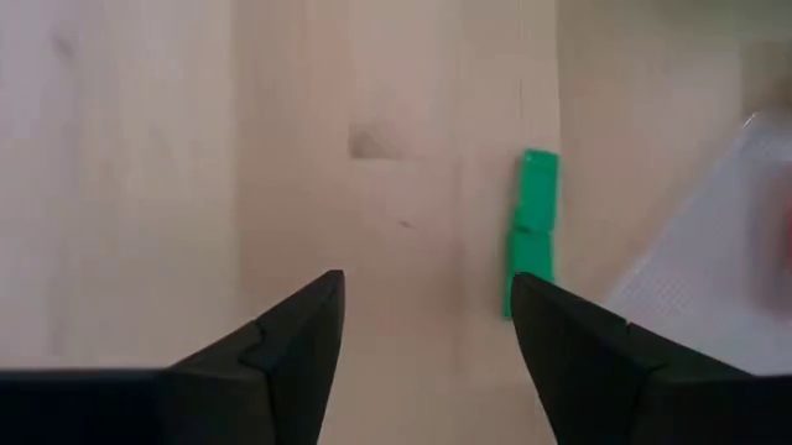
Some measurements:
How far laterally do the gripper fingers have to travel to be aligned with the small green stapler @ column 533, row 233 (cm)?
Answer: 4.9 cm right
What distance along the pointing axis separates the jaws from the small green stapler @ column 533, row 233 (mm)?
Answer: about 65 mm
